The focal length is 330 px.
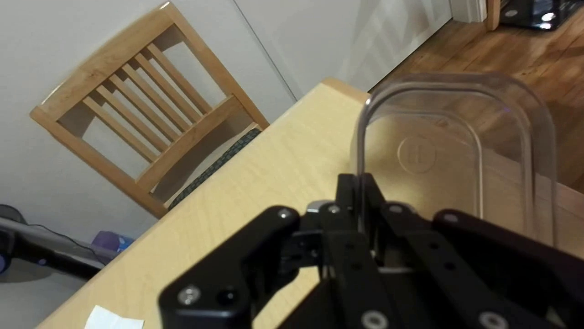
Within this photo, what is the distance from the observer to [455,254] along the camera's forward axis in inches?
3.75

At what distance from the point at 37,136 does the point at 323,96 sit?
88.1 cm

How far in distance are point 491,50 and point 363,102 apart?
1.340 meters

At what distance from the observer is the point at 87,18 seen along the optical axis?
2.868 ft

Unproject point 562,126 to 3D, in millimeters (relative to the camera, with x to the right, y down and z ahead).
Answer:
(884, -129, 1105)

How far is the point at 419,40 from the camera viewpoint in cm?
165.9

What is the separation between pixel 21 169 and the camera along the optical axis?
37.33 inches

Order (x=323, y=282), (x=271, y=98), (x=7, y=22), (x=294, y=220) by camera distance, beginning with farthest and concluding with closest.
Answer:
(x=271, y=98) → (x=7, y=22) → (x=294, y=220) → (x=323, y=282)

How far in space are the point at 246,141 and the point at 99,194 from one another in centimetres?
51.8

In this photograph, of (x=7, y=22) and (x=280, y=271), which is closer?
(x=280, y=271)

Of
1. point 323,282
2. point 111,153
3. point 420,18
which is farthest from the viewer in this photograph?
point 420,18

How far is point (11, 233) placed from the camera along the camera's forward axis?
2.966 feet

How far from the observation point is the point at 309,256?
12.2cm

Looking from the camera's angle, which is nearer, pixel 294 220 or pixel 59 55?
pixel 294 220

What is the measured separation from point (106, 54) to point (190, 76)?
23.6cm

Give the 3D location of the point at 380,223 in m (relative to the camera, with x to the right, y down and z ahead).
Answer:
(0.034, 0.023, 0.134)

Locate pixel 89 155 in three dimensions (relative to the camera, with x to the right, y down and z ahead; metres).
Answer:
(-0.576, -0.029, 0.942)

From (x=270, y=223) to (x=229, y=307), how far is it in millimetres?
37

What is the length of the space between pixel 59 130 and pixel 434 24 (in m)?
1.647

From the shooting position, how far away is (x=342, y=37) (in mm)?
1416

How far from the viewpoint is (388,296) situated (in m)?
0.077

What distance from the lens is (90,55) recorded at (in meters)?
0.911
